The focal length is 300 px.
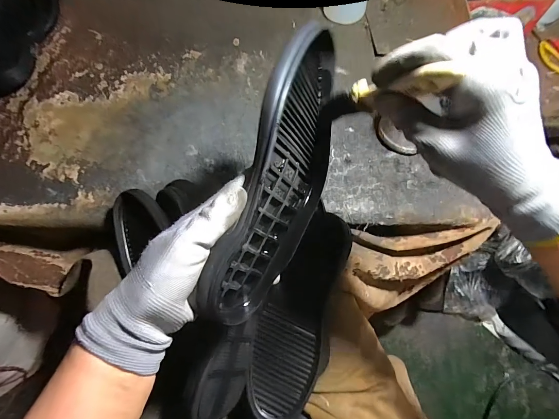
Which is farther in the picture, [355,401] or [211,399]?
[355,401]

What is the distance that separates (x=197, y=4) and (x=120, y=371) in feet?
2.586

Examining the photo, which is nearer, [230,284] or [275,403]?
[230,284]

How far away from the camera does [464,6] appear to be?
61.4cm

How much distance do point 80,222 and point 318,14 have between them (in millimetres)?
639

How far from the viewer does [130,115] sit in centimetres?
54.9

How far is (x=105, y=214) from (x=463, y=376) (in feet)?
3.310

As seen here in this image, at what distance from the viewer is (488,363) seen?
875mm

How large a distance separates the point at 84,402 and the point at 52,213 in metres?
0.375

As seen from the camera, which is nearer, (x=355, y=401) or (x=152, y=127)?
(x=355, y=401)

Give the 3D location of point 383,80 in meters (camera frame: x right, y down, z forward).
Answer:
(0.076, -0.095, 0.221)

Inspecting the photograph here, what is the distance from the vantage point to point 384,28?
65.8 cm

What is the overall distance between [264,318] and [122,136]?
39.5 cm

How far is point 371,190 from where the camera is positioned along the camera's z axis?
1.586 feet

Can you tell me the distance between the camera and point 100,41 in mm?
625

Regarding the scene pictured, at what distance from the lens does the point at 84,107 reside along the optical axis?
1.809ft

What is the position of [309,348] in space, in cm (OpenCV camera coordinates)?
(4.0, 18.2, 39.7)

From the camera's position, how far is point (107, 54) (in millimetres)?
611

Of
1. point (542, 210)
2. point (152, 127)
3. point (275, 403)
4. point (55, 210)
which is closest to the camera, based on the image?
point (542, 210)

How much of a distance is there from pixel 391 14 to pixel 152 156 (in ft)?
1.967

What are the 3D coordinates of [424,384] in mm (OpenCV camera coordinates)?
(410, 497, 858)

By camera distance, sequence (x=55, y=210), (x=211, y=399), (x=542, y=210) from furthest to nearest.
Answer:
1. (x=55, y=210)
2. (x=211, y=399)
3. (x=542, y=210)

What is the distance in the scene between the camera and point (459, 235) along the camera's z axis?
488mm
